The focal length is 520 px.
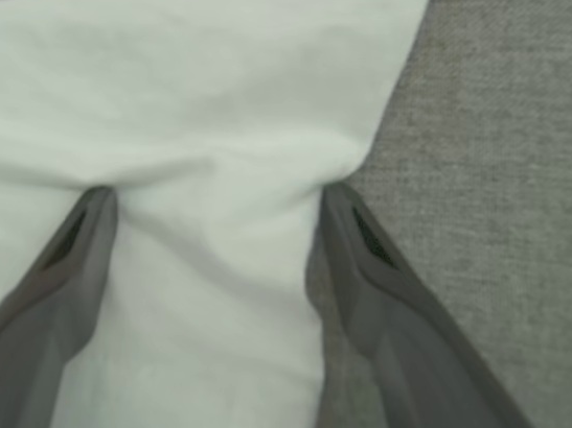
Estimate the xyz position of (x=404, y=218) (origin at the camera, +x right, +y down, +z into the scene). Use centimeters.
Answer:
(2.0, 0.1, 9.4)

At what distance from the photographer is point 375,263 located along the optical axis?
85 millimetres

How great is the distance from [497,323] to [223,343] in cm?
4.5

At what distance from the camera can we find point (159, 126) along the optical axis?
9.3cm

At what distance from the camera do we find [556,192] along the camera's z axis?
9.6 centimetres

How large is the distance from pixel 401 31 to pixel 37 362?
80 millimetres

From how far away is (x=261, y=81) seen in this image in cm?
9.3

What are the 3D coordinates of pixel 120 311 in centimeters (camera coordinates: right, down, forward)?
(-3.0, 1.8, 9.2)

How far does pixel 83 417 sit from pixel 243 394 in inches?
1.12

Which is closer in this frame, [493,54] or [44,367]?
[44,367]

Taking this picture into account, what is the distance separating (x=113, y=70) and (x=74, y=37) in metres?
0.010

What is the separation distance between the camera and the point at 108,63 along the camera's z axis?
9.2cm

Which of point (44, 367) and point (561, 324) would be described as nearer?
point (44, 367)

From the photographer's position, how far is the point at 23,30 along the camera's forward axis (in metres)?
0.090

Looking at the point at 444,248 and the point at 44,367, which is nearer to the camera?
the point at 44,367

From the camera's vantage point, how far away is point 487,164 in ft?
0.315

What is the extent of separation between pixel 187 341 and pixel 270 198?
0.094ft

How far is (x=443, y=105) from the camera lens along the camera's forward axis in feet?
0.318

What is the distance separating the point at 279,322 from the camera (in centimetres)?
9.1

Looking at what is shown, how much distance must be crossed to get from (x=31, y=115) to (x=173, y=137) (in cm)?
2.8

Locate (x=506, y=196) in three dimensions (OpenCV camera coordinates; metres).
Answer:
(0.037, -0.003, 0.096)
